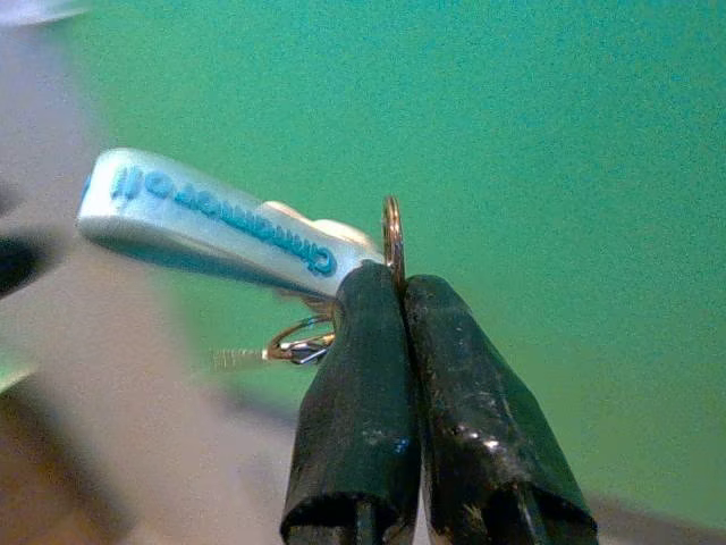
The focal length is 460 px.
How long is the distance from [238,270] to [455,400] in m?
0.055

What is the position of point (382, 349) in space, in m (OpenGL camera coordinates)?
(0.003, -0.012, -0.068)

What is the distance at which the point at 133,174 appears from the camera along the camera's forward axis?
0.084m

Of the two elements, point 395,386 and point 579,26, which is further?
point 579,26

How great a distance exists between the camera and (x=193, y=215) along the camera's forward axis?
8.9 centimetres

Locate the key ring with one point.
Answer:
(390, 235)

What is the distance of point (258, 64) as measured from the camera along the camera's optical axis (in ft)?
0.646

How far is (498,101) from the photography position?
16.3 cm

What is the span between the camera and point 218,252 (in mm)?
92

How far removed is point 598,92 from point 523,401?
129 mm

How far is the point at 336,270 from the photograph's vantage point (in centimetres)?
10.9

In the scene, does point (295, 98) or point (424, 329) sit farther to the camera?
point (295, 98)

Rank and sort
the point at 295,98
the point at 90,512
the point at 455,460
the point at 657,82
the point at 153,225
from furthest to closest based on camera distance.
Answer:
the point at 90,512 > the point at 295,98 > the point at 657,82 > the point at 153,225 > the point at 455,460

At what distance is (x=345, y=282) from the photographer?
9.5 cm

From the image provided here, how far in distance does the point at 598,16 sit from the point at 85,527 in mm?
1095

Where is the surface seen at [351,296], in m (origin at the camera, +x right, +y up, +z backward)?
(-0.002, -0.005, -0.085)

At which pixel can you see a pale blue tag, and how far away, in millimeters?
(205, 221), 90 millimeters

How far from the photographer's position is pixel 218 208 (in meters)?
0.091
